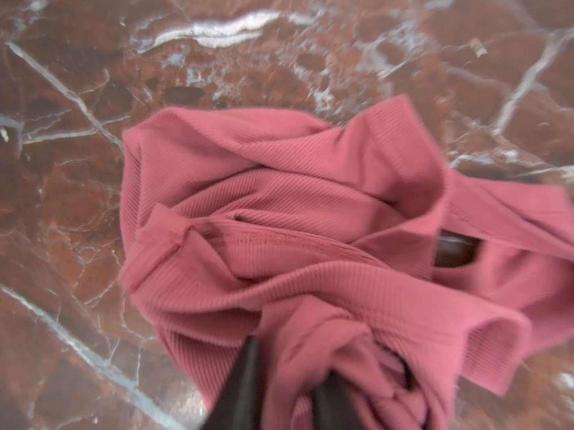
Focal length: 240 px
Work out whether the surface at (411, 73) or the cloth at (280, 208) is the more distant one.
The surface at (411, 73), I'd say.
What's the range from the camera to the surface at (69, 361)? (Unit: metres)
That's 0.15 metres.
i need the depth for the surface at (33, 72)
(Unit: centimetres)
Estimated at 17 centimetres.
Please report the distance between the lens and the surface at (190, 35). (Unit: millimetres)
167 millimetres or so.
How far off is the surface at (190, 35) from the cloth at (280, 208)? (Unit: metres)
Just about 0.14 metres.
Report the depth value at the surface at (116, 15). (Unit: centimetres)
Roughly 17 centimetres.
